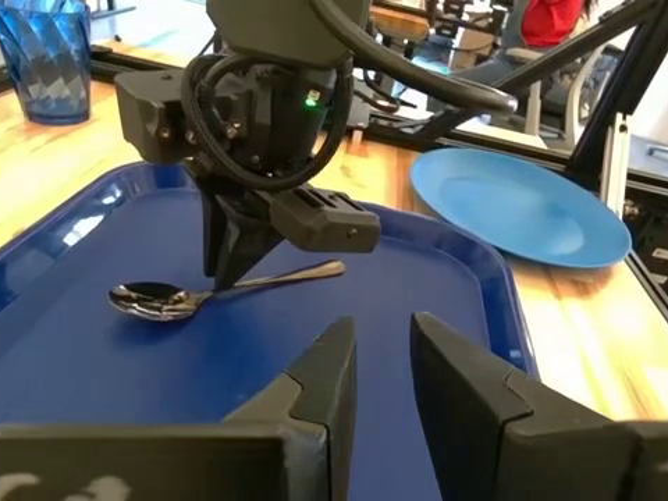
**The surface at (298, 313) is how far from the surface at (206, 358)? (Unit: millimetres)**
The distance is about 72 millimetres.

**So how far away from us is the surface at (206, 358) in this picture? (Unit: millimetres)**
273 millimetres or so.

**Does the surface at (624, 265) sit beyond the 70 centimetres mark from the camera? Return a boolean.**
false

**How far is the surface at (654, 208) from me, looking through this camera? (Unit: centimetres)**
Approximately 60.5 centimetres.

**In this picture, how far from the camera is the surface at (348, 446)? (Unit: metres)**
Roughly 0.079 metres from the viewpoint.

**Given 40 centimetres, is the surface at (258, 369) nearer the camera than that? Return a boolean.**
true

